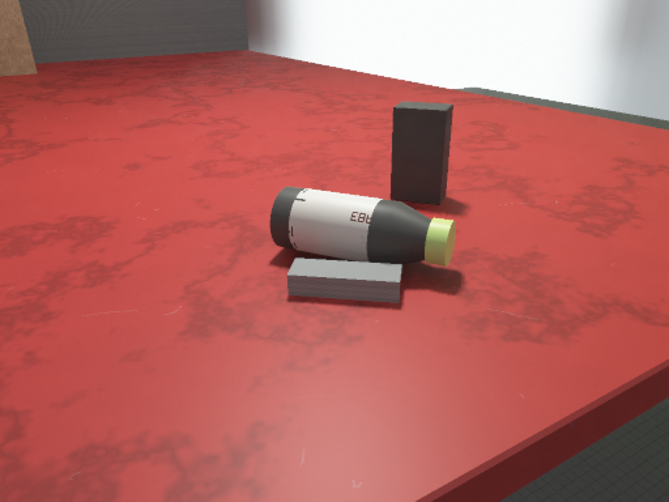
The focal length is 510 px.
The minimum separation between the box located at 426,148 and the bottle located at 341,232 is 0.10 m.
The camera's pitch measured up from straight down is 64°.
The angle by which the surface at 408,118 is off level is 90°.
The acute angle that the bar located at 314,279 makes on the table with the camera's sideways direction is 9°.
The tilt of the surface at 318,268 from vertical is 90°.
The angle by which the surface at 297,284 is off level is 90°.
